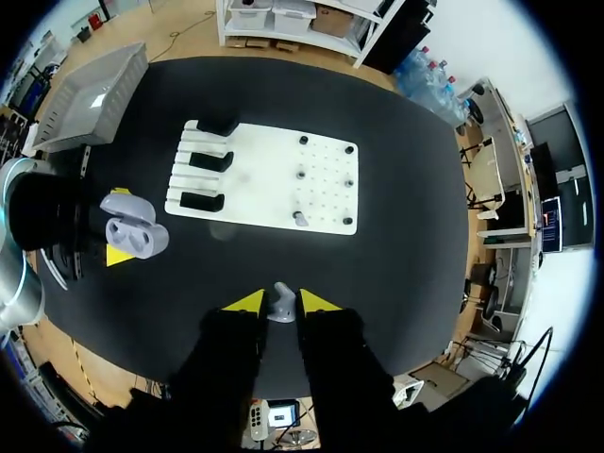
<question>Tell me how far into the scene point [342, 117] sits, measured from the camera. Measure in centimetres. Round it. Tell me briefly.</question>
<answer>33 cm, roughly.</answer>
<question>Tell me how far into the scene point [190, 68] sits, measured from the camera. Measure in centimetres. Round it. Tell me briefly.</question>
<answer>28 cm, roughly.</answer>
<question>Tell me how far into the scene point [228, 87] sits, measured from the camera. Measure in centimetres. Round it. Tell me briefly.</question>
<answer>29 cm, roughly.</answer>
